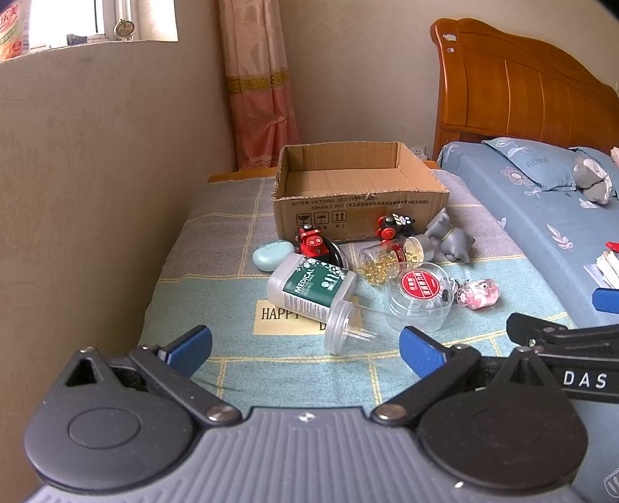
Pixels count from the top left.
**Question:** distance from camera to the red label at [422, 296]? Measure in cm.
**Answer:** 27.9 centimetres

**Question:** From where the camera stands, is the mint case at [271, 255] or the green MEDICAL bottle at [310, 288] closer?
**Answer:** The green MEDICAL bottle

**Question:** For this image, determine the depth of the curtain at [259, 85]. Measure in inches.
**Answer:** 33.3 inches

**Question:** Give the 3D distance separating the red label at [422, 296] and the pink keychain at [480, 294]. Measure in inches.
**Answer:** 3.4 inches

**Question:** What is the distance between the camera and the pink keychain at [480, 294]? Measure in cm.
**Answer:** 29.4 centimetres

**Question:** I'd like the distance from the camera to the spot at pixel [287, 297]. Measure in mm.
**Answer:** 299 millimetres

